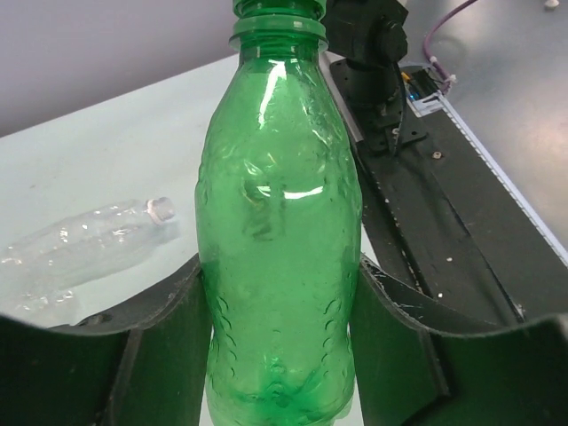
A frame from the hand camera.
Kindly provide the distance between pixel (429, 233) and pixel (443, 84). (Unit: inches) Digits only. Answer: 9.0
Depth reading at pixel (429, 233) (inches)? Digits only. Answer: 13.8
Give me the depth of pixel (443, 84). (Unit: inches) Digits only. Answer: 18.0
Pixel (488, 98) is it farther from camera than pixel (335, 169)? (Y/N) Answer: Y.
